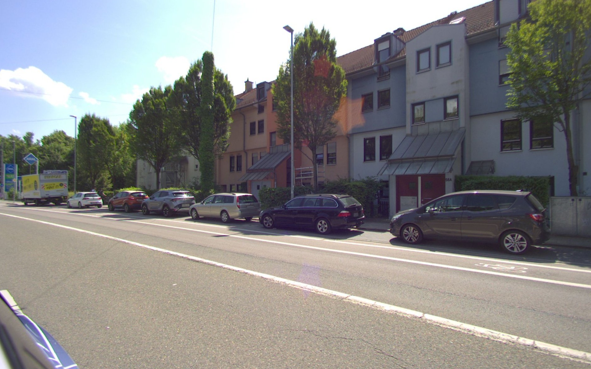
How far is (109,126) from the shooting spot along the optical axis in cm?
3487

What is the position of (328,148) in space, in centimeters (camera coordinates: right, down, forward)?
(235, -248, 2202)

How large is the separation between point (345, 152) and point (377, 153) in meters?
2.36

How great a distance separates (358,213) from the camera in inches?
470

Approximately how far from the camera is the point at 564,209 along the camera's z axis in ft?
33.4

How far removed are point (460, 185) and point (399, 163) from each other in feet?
9.33

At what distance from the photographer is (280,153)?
23.9m

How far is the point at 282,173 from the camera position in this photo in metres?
22.4

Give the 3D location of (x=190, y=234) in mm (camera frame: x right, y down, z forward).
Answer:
(-3721, 1721, 11072)

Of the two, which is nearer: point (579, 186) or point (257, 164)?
point (579, 186)

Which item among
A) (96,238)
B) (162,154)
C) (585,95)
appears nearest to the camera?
(96,238)

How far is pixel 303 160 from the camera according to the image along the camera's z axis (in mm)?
23626

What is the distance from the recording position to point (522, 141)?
14243mm

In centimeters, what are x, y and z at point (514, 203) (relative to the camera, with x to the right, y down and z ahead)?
(562, 48, 807)

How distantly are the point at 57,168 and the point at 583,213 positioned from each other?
72.6 m

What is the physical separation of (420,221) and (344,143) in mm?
12198

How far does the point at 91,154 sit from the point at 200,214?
24.7m

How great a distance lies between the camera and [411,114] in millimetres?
16931

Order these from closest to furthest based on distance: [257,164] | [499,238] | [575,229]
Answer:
[499,238] → [575,229] → [257,164]

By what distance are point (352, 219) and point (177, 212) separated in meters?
12.1

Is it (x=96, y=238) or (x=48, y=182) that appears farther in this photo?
(x=48, y=182)

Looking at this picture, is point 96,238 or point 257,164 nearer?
point 96,238

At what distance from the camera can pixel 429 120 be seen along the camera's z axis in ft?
53.2
